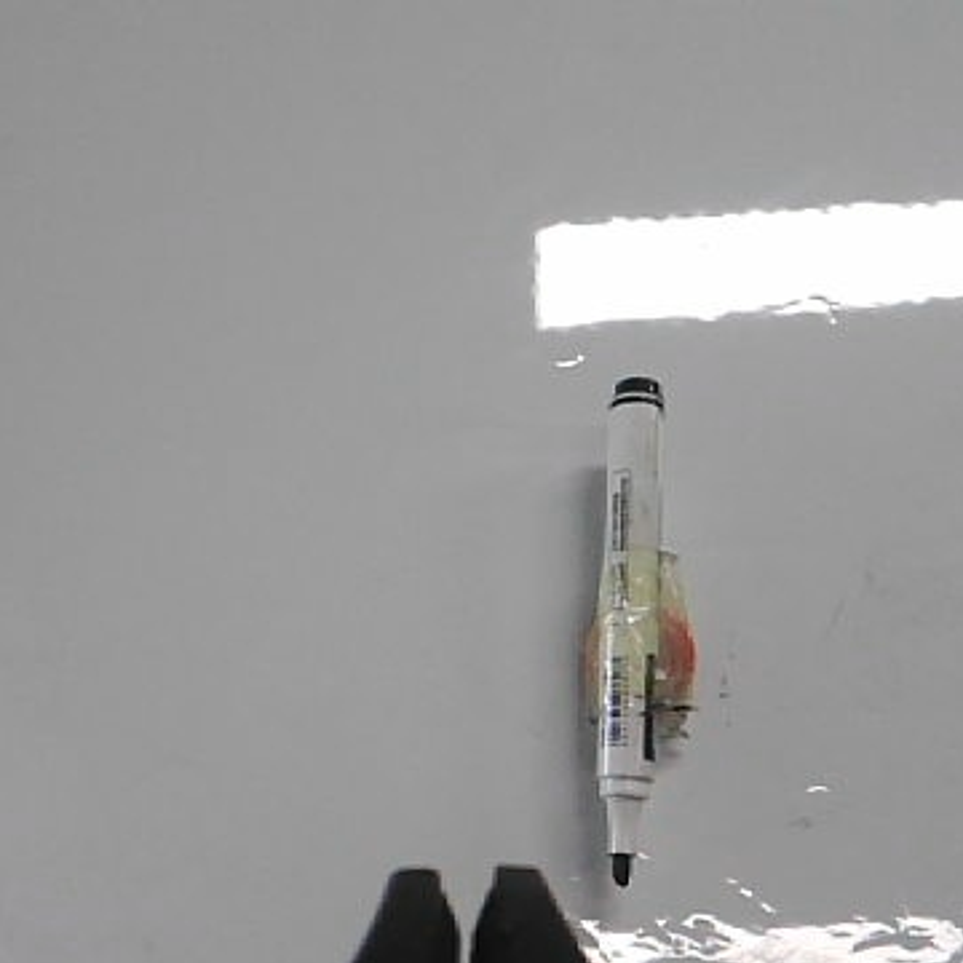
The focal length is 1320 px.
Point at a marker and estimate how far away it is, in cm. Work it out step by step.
Pixel: (627, 621)
Endpoints: (625, 884), (631, 378)
Span in the image = √((631 - 625)² + (884 - 378)²) = 506 px
Physical span ≈ 13.7 cm
Depth = focal length × physical span / span in the image = 1320 × 13.7 / 506 = 35.7 cm
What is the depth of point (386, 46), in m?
0.439
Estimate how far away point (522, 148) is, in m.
0.423
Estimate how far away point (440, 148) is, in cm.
42.3
